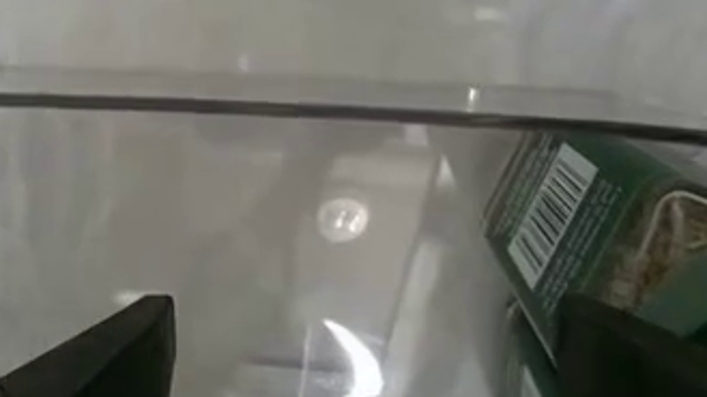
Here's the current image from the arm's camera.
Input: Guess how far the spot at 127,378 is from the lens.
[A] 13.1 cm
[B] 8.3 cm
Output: B
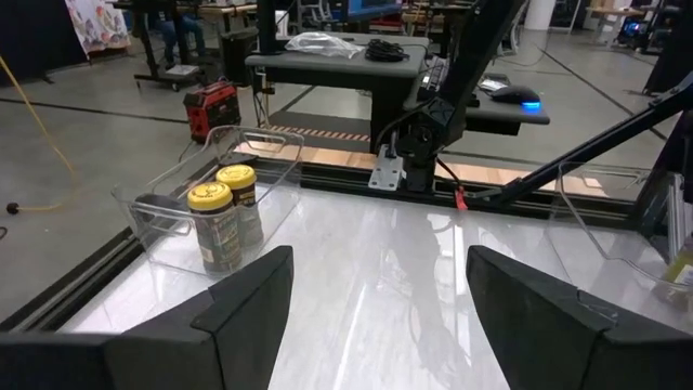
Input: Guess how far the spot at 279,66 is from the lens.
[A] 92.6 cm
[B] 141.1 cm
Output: A
